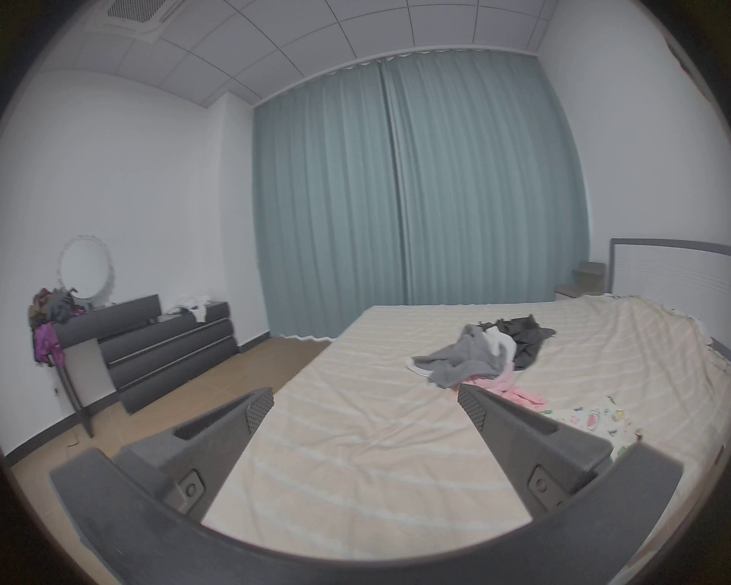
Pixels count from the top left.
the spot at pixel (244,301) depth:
1.90 meters
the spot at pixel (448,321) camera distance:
1.04 meters
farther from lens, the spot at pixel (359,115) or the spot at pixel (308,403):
the spot at pixel (359,115)
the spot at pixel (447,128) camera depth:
1.28 meters
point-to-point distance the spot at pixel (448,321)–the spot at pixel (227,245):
2.03 meters
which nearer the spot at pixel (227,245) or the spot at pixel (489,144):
the spot at pixel (489,144)
